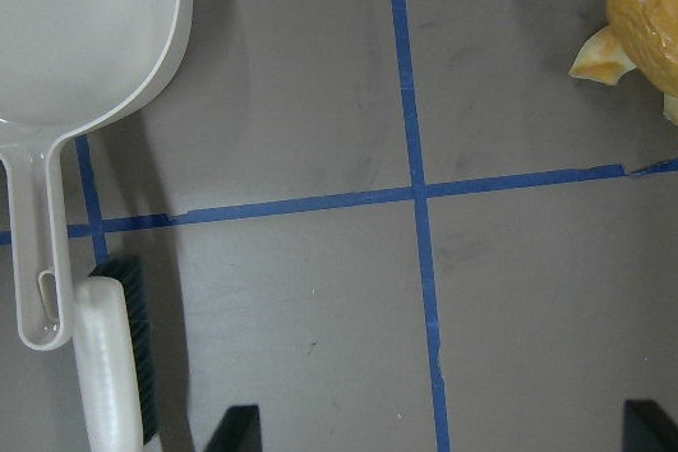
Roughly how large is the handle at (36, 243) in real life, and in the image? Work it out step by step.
True span ~ 12.7 cm
Opposite edges: (27, 147), (46, 348)
Apparent span = sqrt((46 - 27)**2 + (348 - 147)**2) = 202 px
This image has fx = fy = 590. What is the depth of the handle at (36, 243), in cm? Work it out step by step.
Depth = focal length * true span / apparent span = 590 * 12.7 / 202 = 37.1 cm
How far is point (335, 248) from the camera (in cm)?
44.4
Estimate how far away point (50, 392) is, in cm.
45.4
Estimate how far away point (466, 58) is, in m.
0.43
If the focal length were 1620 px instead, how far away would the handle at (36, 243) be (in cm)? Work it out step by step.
Depth = focal length * true span / apparent span = 1620 * 12.7 / 202 = 101.9 cm
